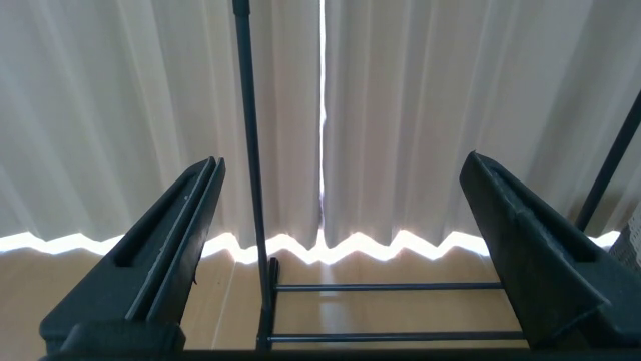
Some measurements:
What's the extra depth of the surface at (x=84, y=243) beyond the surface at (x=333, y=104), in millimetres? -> How much farther the surface at (x=84, y=243) is than the surface at (x=333, y=104) from the camera: 231 millimetres.
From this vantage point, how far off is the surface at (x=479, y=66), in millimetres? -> From the lens, the surface at (x=479, y=66) is about 812 millimetres away.
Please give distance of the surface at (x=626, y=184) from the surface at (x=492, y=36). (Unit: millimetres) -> The distance of the surface at (x=626, y=184) from the surface at (x=492, y=36) is about 667 millimetres.
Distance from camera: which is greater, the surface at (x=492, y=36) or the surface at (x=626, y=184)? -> In this photo, of the surface at (x=492, y=36) and the surface at (x=626, y=184), the more distant one is the surface at (x=626, y=184).
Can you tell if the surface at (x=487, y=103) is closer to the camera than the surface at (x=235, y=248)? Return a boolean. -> true
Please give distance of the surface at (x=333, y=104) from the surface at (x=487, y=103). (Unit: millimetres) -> The distance separating the surface at (x=333, y=104) and the surface at (x=487, y=103) is roughly 411 millimetres.
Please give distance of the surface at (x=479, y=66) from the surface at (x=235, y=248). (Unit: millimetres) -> As the crow flies, the surface at (x=479, y=66) to the surface at (x=235, y=248) is 898 millimetres.
